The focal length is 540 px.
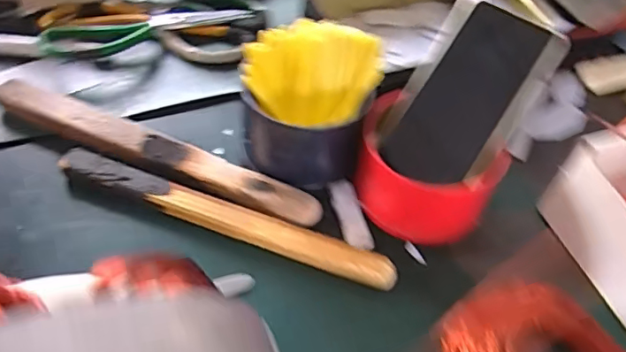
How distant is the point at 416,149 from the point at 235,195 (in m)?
0.141

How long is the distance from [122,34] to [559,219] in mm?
408

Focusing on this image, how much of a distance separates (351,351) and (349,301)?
0.034m

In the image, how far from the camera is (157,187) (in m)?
0.410

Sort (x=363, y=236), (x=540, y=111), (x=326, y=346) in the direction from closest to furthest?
(x=326, y=346)
(x=363, y=236)
(x=540, y=111)

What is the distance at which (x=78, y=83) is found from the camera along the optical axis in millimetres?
482

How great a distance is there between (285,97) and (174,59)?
0.547 ft

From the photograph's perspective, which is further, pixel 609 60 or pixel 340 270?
pixel 609 60

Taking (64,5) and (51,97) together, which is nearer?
(51,97)

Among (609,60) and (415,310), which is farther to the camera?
(609,60)

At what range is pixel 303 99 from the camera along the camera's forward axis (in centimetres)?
41.6

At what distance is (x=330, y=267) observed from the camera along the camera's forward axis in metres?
0.385

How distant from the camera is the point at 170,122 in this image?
0.472 meters

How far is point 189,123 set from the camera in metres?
0.474

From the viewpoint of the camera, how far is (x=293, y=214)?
1.323ft

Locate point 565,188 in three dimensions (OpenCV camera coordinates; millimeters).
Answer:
(189, 10, 403)

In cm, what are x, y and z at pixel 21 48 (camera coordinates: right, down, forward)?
(-27.1, -11.9, 50.1)

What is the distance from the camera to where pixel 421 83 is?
42.3cm

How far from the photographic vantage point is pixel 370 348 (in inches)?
14.68

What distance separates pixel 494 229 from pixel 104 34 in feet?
1.278

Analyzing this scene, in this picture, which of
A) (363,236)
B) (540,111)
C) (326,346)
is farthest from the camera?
(540,111)

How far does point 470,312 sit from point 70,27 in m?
0.433

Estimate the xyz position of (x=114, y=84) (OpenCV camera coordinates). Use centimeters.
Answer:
(-18.4, -8.5, 49.8)
